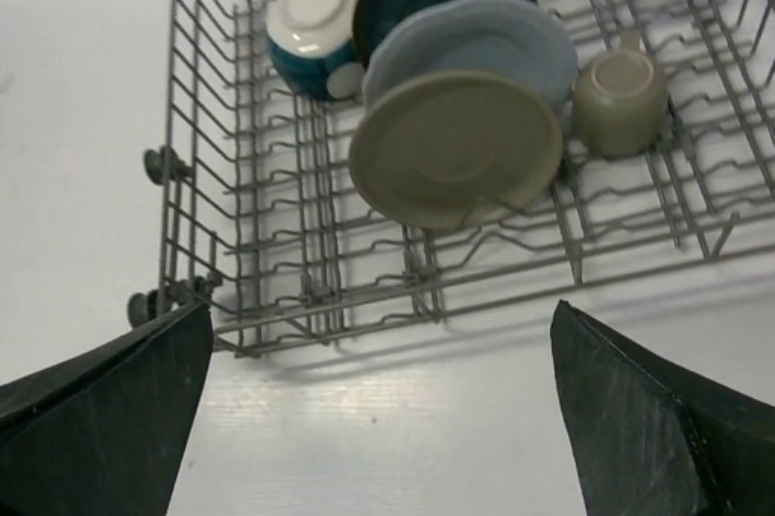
tool tip to the grey-beige plate at (456, 149), distance please
Answer in m. Round it. 0.27 m
Fingertips to the rack at (283, 267), what's the distance? Answer in m. Round it. 0.34 m
